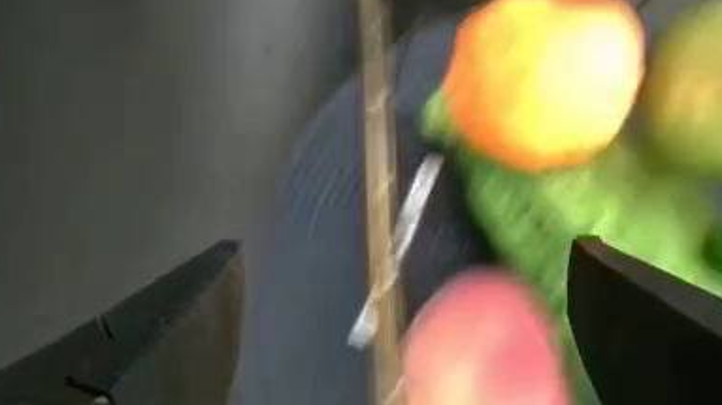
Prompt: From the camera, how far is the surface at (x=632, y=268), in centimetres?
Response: 8.9

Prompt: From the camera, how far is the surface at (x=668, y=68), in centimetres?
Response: 23.4

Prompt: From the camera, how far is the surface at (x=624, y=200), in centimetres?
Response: 22.7

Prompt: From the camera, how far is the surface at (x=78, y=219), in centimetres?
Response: 27.7

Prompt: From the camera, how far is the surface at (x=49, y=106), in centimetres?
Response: 29.0

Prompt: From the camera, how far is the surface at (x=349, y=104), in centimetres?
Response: 31.5

